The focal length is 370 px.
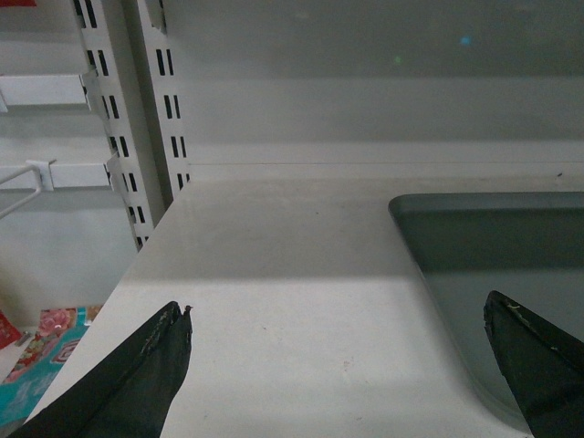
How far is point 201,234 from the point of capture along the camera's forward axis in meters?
0.368

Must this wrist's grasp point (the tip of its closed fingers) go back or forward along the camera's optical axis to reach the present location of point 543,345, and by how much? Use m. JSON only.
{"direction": "back", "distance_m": 0.022}

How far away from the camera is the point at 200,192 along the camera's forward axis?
1.483ft

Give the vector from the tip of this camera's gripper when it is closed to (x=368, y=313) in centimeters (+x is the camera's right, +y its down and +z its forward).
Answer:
(4.2, 4.1, 16.4)

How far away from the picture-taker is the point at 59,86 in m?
0.403

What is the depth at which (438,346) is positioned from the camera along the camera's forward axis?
0.235 metres

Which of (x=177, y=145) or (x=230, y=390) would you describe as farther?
(x=177, y=145)

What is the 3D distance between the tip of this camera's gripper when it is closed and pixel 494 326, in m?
0.044

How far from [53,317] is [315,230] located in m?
0.457

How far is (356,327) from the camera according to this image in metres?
0.253

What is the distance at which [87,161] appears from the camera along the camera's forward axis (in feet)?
1.509

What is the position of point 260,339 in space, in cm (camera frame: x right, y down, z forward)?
(-2.5, 7.7, 24.5)

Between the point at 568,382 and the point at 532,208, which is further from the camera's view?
the point at 532,208

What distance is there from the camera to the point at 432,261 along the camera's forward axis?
1.030 ft

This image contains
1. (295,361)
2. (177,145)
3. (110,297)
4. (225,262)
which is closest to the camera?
(295,361)

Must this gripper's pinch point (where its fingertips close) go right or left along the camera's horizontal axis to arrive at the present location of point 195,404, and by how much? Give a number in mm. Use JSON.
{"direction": "left", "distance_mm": 66}

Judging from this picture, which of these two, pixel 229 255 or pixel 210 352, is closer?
pixel 210 352

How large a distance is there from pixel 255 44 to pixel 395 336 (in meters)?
0.344

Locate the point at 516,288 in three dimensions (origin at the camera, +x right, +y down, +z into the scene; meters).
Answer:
(0.167, 0.049, 0.280)

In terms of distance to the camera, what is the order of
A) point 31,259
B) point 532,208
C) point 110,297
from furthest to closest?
point 31,259
point 532,208
point 110,297

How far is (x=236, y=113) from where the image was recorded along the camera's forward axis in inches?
17.59

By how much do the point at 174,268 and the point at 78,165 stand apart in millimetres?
234

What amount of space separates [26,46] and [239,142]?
0.813 ft

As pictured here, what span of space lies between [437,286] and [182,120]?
0.345 meters

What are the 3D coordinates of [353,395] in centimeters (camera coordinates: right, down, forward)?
(3.1, 9.7, 20.7)

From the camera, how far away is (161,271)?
317 millimetres

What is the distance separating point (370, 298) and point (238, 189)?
246mm
